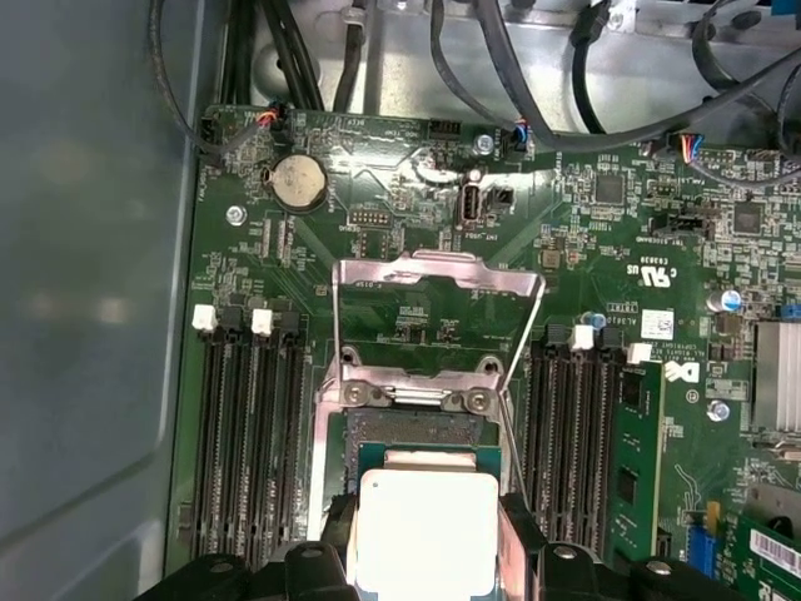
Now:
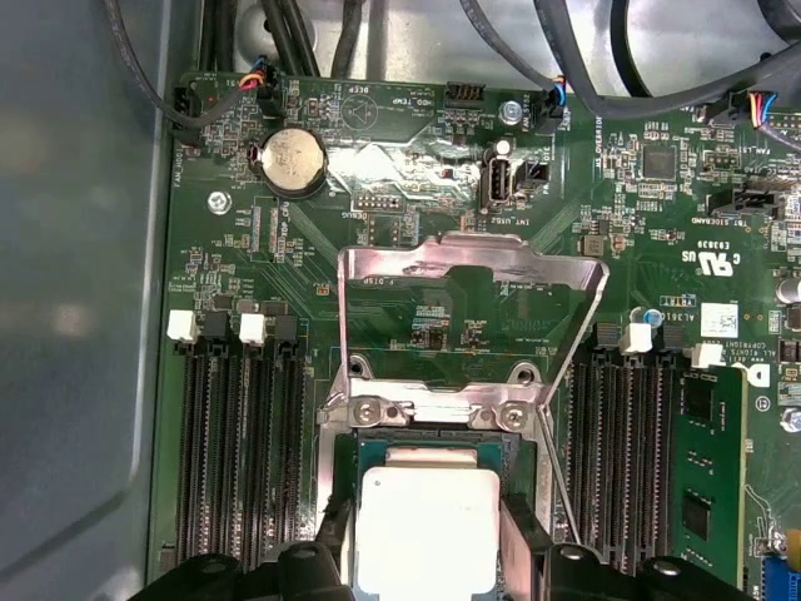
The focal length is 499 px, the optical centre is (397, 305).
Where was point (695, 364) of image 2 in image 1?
[629, 360]
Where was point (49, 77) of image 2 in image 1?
[112, 121]
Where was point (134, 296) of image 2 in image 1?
[165, 292]
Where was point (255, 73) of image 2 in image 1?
[270, 110]
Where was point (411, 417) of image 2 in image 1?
[392, 399]
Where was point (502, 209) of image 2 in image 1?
[474, 226]
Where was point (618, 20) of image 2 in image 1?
[578, 68]
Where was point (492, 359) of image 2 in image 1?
[462, 353]
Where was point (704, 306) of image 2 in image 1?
[644, 312]
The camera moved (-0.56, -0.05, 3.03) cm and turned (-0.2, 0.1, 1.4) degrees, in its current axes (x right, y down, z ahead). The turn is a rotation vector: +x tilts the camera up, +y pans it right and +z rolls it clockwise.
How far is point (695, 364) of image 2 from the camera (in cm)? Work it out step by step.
Match in image 1: (629, 360)
Lens distortion: small
With the camera's turn undone = (629, 360) rotated by (0.2, -0.1, -1.4) degrees = (629, 353)
Disparity in x = 629 − 695 = -66 px
Pixels from centre = 629 − 397 = 232 px
Depth = (focal length × move right − pixels from centre × move ahead) ÷ disparity = (499 × (-0.56) − 232 × 3.03) ÷ (-66) = (-279.44 − 702.96) ÷ (-66) = -982.4 ÷ (-66) = 14.9 cm
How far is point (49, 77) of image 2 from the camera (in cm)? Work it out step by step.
Match in image 1: (112, 121)
Lens distortion: small
With the camera's turn undone = (112, 121) rotated by (0.2, -0.1, -1.4) degrees = (106, 126)
Disparity in x = 106 − 49 = 57 px
Pixels from centre = 106 − 397 = -291 px
Depth = (focal length × move right − pixels from centre × move ahead) ÷ disparity = (499 × (-0.56) − (-291) × 3.03) ÷ 57 = (-279.44 − (-881.73)) ÷ 57 = 602.29 ÷ 57 = 10.6 cm
